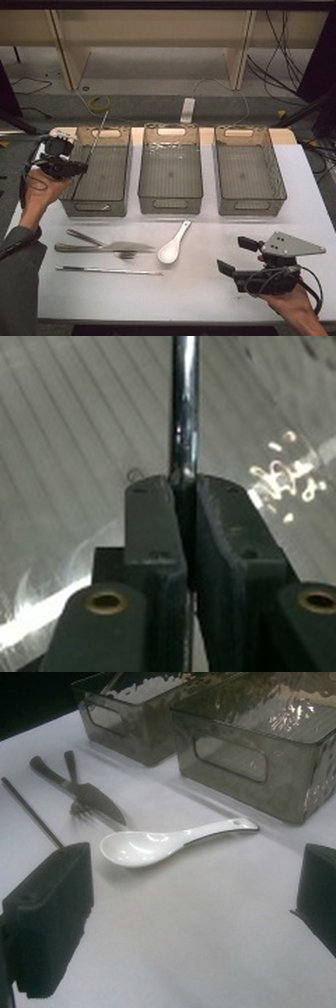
Can you tell me whether point [157, 588] or point [70, 459] is closer to the camera?
Answer: point [157, 588]
Am I right that point [133, 353] is closer to the camera than point [3, 569], or not?
Answer: no
Depth to point [258, 493], please.
Answer: 219 millimeters
Compute the depth of point [32, 527] in camera coordinates.
Answer: 206 millimeters
Please report the distance between the lens and point [258, 394].
Answer: 236 millimeters
